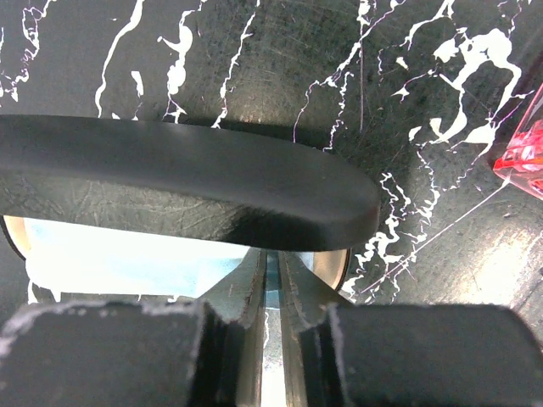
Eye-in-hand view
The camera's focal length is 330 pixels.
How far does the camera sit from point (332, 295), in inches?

roughly 3.4 inches

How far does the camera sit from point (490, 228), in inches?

roughly 5.2 inches

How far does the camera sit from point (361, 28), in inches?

roughly 4.9 inches

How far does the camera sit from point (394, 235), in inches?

roughly 5.5 inches

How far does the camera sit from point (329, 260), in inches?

roughly 5.8 inches

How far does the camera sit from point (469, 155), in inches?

roughly 5.0 inches

